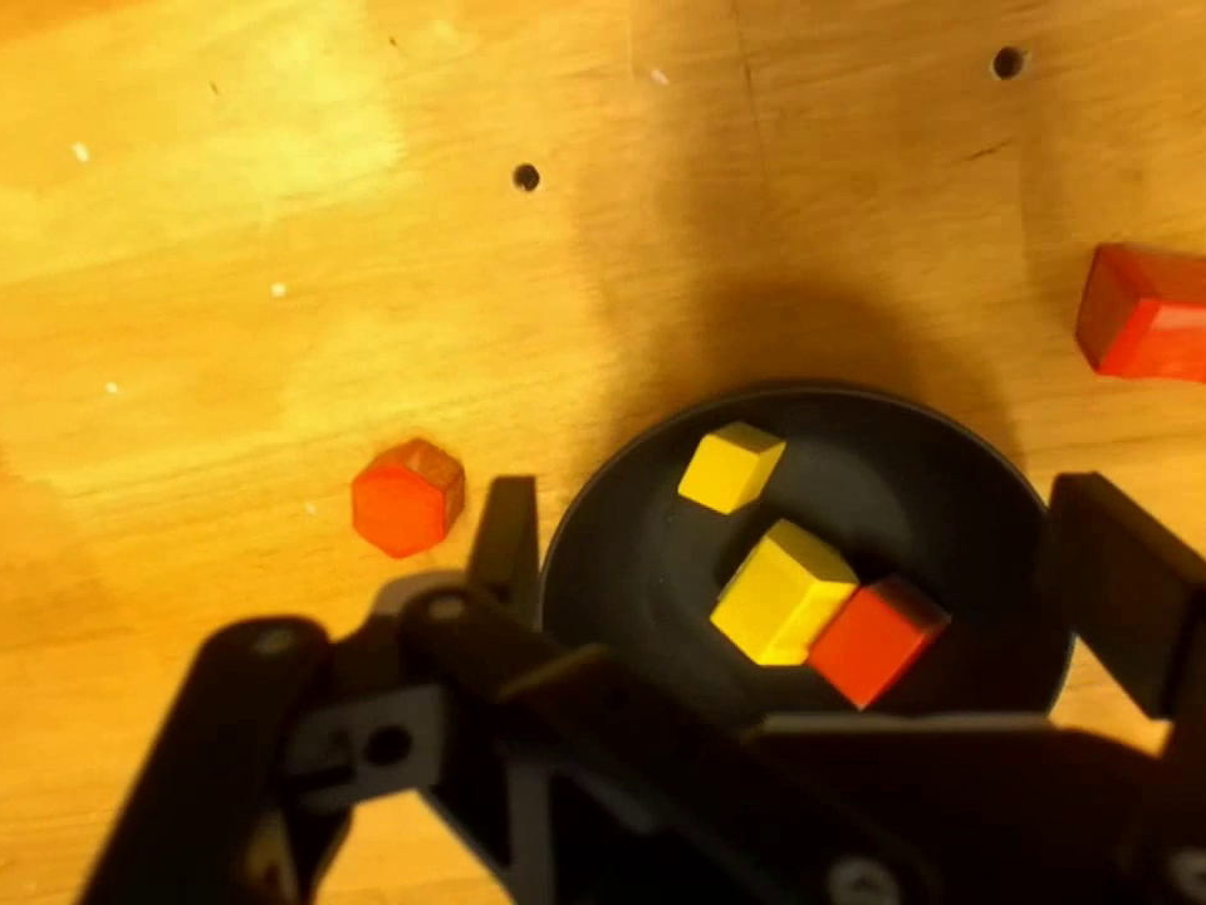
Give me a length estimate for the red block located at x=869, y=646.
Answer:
Approximately 4.6 centimeters.
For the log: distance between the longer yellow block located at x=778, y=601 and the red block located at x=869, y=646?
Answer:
Approximately 3.5 centimeters.
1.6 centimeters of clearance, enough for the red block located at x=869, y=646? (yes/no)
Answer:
No.
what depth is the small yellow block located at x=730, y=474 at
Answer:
Approximately 31.3 centimeters.
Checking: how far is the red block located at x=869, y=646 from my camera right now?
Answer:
Approximately 31.7 centimeters.
